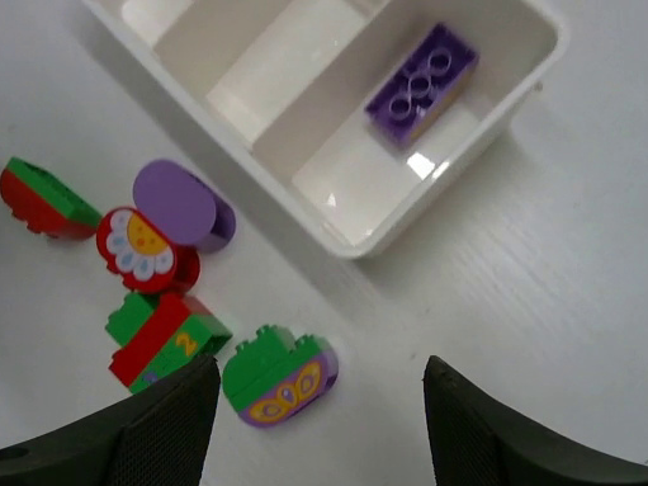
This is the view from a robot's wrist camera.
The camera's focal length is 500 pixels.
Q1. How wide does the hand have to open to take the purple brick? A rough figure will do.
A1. 4cm

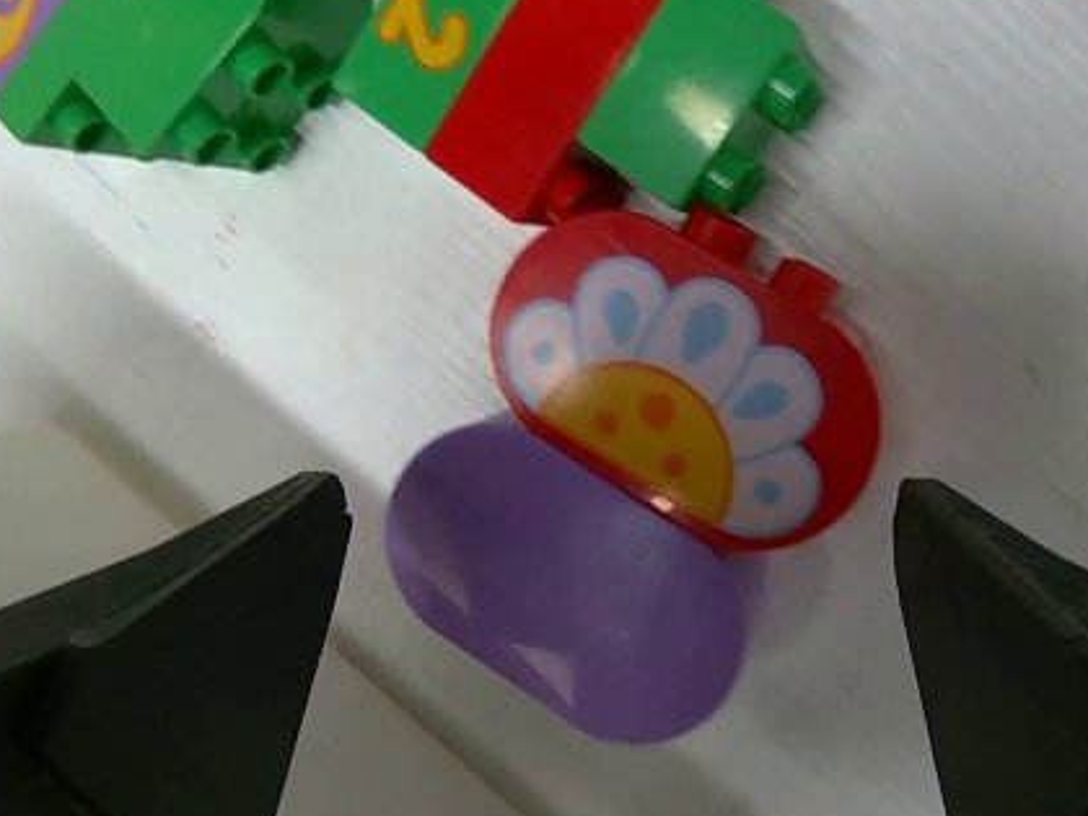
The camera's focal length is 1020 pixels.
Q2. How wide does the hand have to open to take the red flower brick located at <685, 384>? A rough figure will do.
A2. 4cm

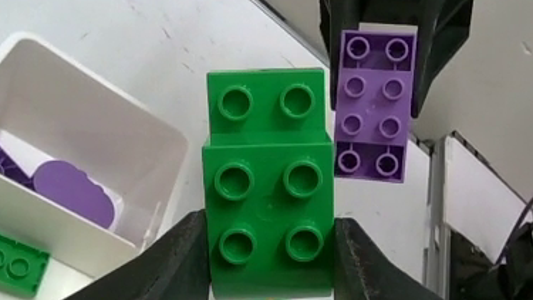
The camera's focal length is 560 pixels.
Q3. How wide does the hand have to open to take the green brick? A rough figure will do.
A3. 3cm

